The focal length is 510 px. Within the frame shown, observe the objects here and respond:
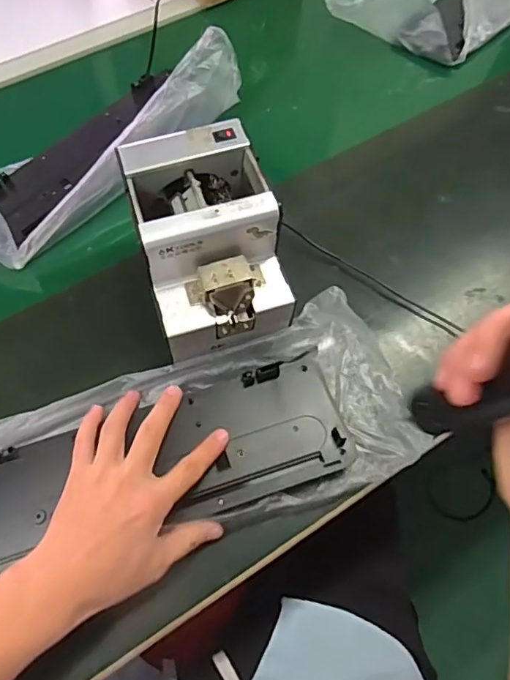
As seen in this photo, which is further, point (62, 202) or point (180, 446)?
point (62, 202)

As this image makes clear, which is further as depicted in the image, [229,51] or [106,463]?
[229,51]

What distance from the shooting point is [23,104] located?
42.38 inches

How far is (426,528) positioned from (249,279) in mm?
674

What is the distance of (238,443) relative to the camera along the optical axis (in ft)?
1.580

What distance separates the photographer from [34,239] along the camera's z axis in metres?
0.557

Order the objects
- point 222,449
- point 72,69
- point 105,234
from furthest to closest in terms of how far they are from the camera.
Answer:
point 72,69 → point 105,234 → point 222,449

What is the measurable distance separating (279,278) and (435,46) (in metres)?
0.505

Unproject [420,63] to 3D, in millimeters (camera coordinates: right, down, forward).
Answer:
(244, -415, 766)

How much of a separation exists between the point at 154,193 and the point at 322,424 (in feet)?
0.877

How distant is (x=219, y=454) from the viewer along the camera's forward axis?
467mm

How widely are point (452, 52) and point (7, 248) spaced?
67.3 centimetres

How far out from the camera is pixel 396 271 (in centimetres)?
59.3

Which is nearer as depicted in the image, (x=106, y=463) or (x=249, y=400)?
(x=106, y=463)

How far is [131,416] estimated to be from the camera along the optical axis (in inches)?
18.77

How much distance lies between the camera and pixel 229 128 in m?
0.473

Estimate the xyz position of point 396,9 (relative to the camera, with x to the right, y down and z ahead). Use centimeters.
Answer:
(20.4, -48.0, 73.2)

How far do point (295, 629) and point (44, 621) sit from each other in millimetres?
289

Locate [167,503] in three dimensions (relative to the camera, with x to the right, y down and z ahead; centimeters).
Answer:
(-7.3, 12.9, 42.3)

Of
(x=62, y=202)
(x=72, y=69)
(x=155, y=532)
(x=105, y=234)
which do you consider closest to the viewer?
(x=155, y=532)

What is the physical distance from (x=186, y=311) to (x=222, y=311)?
3.3 cm

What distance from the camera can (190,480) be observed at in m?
0.441

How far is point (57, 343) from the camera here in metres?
0.528
